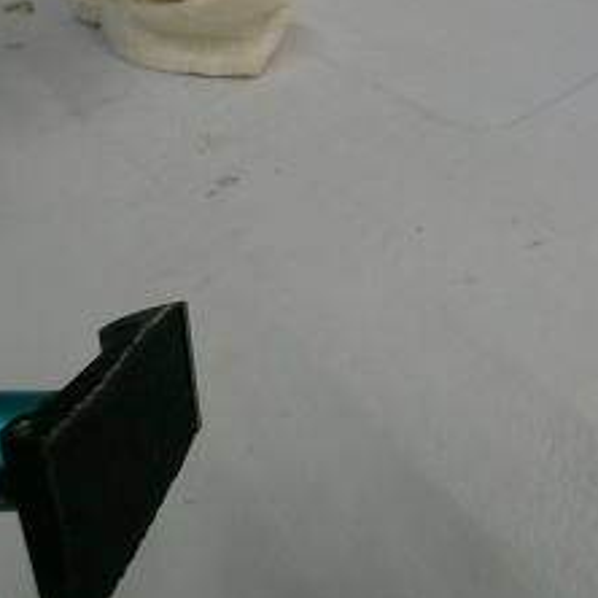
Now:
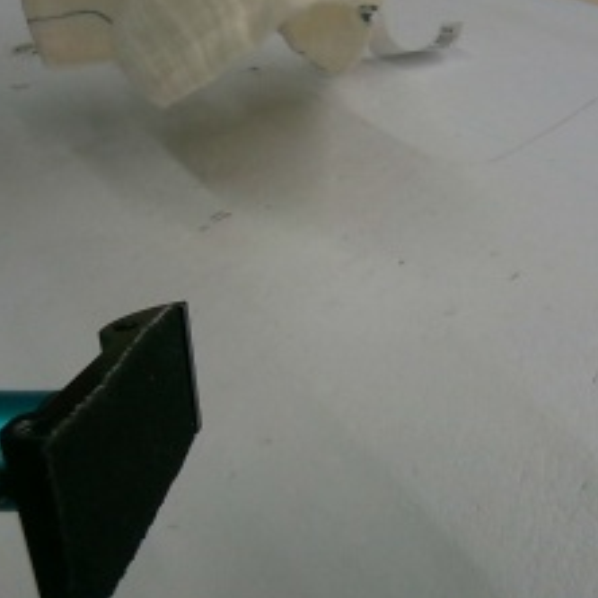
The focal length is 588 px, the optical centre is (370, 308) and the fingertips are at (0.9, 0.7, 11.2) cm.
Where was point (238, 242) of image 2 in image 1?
[247, 207]
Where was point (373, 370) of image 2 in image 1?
[391, 340]
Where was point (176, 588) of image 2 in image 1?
[192, 568]
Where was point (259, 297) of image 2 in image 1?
[272, 265]
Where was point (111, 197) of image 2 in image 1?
[113, 161]
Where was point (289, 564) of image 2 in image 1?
[309, 541]
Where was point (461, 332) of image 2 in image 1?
[483, 301]
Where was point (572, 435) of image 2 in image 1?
out of view
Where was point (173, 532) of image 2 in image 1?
[188, 508]
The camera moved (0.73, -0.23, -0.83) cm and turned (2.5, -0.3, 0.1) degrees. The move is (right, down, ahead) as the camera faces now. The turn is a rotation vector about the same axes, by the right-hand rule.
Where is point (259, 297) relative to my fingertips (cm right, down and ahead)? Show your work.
In image 1: (272, 265)
Lens distortion: small
Corrected for the turn = (272, 265) rotated by (-2.5, 0.3, -0.1) degrees = (275, 291)
Shift in x = 275 − 259 = 16 px
Pixels from centre = 275 − 370 = -95 px
Depth = (focal length × move right − pixels from centre × move ahead) / shift = (588 × 0.73 − (-95) × (-0.83)) / 16 = (429.24 − 78.85) / 16 = 350.39 / 16 = 21.9 cm
Right of the camera = (x − centre x) × depth / focal length = (259 − 370) × 21.9 / 588 = -4.1 cm
Down from the camera = (y − centre y) × depth / focal length = (297 − 308) × 21.9 / 588 = -0.4 cm
Offset = (right, down, depth) − fingertips = (-4.1, -0.4, 21.9) − (0.9, 0.7, 11.2) = (-5.0, -1.1, 10.7) cm
Between the fingers? no
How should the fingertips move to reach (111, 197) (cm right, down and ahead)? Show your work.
In image 1: (113, 161)
Lens distortion: small
Corrected for the turn = (113, 161) rotated by (-2.5, 0.3, -0.1) degrees = (119, 189)
Shift in x = 119 − 111 = 8 px, too small to triangulate
Estimated depth ≈ 26.1 cm
Right of the camera = (x − centre x) × depth / focal length = (111 − 370) × 26.1 / 588 = -11.5 cm
Down from the camera = (y − centre y) × depth / focal length = (197 − 308) × 26.1 / 588 = -4.9 cm
Offset = (right, down, depth) − fingertips = (-11.5, -4.9, 26.1) − (0.9, 0.7, 11.2) = (-12.4, -5.6, 14.9) cm
Between the fingers? no
